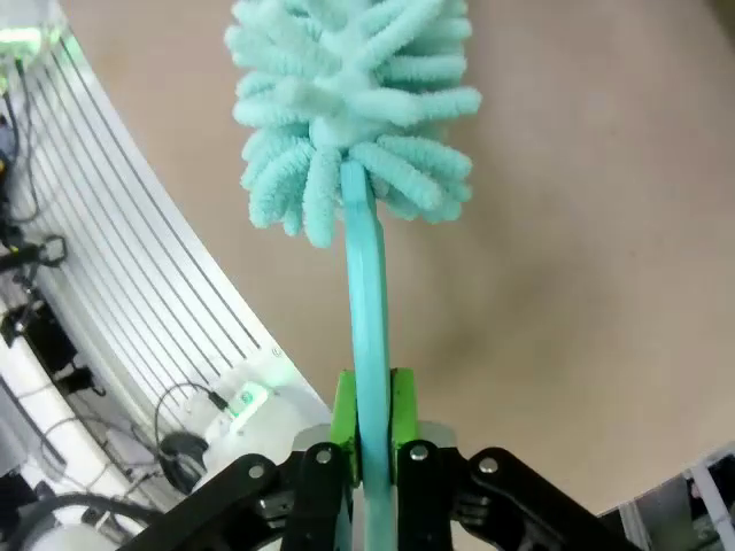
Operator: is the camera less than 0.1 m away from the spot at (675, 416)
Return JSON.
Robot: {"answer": false}
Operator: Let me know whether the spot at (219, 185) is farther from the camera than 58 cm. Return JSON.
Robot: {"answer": false}
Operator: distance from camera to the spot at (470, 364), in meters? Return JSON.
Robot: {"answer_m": 0.296}
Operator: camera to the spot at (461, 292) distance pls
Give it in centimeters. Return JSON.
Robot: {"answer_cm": 28.1}
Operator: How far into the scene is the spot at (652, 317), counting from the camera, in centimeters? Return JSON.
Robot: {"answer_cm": 24.9}
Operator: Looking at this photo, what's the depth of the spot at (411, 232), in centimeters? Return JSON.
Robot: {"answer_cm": 27.7}
